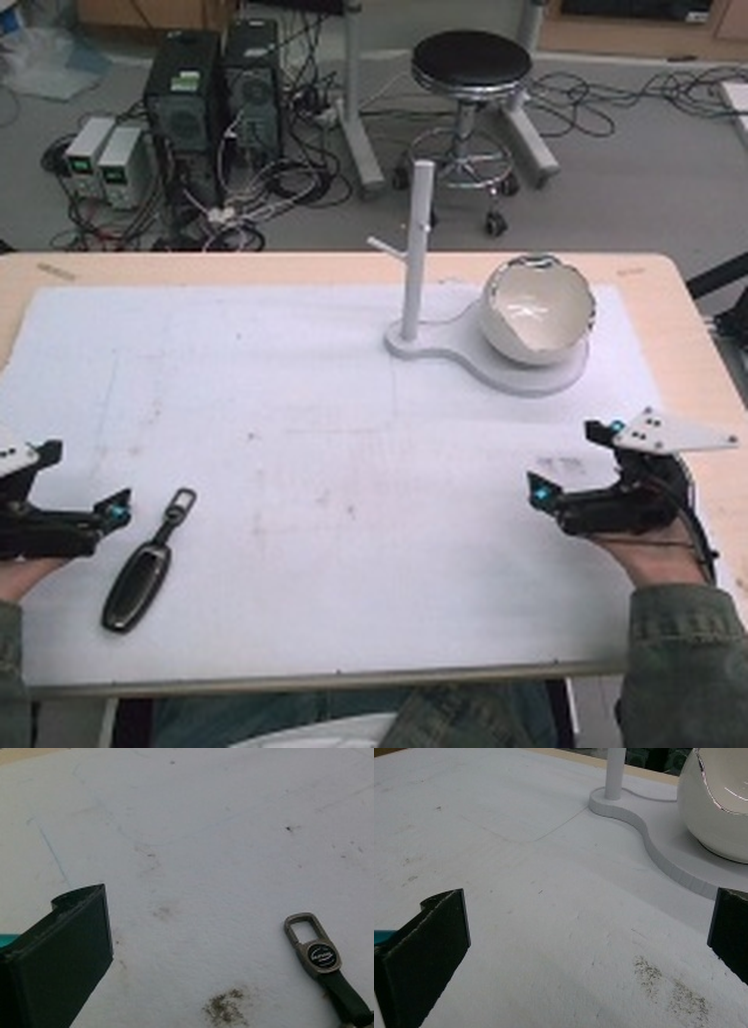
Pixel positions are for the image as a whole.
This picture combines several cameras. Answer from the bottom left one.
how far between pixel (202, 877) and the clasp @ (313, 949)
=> about 91 mm
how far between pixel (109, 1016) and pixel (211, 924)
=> about 76 mm
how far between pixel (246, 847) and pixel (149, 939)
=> about 105 mm
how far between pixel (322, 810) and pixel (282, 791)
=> about 44 mm
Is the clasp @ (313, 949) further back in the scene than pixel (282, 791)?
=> no
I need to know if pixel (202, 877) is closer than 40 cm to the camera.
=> yes
